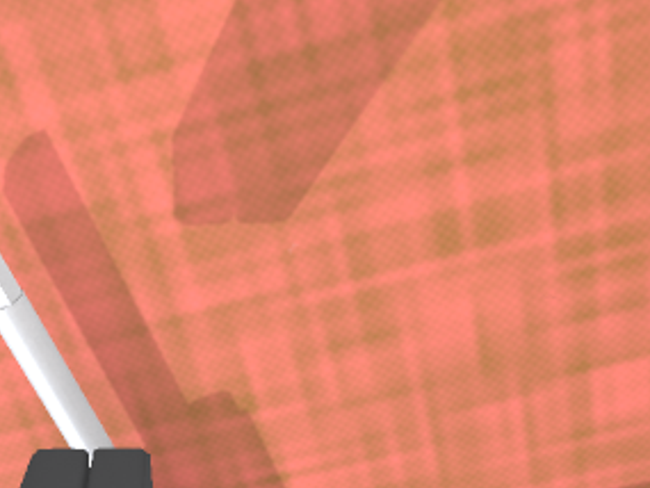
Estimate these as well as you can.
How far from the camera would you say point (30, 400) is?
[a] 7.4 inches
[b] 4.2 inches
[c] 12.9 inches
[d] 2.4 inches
[a] 7.4 inches
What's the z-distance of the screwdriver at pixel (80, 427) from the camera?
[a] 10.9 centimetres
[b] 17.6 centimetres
[b] 17.6 centimetres
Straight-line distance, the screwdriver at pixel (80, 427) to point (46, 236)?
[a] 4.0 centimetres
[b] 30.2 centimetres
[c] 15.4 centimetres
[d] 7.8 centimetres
[a] 4.0 centimetres
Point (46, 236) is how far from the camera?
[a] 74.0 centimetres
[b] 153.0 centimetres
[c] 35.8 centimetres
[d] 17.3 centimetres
[d] 17.3 centimetres
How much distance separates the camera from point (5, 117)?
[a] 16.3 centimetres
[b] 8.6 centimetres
[a] 16.3 centimetres
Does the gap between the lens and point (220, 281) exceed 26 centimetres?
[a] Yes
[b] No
[b] No
